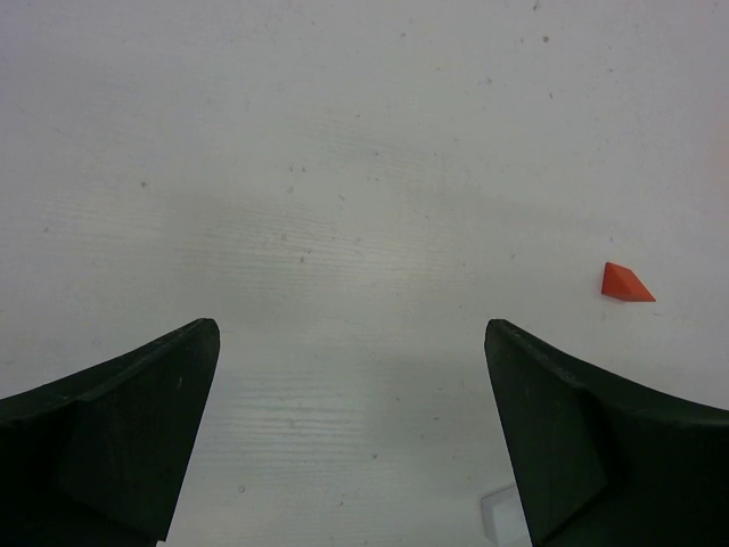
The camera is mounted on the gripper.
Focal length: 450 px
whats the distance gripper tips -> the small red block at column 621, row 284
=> 11.9 in.
